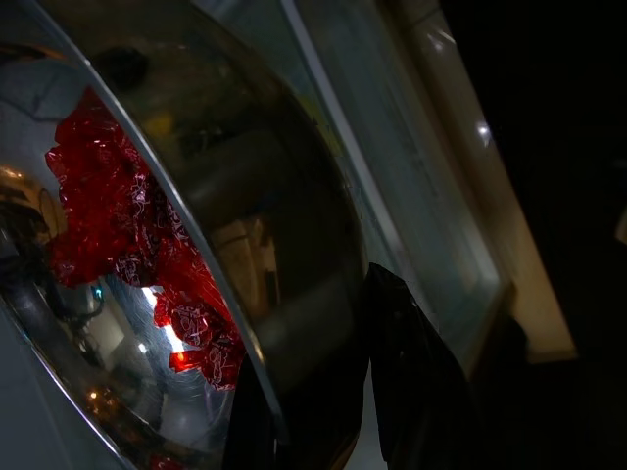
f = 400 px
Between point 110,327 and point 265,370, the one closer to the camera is point 265,370.
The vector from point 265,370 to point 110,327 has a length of 17.7 centimetres.
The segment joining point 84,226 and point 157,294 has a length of 4.4 centimetres.
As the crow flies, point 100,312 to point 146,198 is 9.1 centimetres.
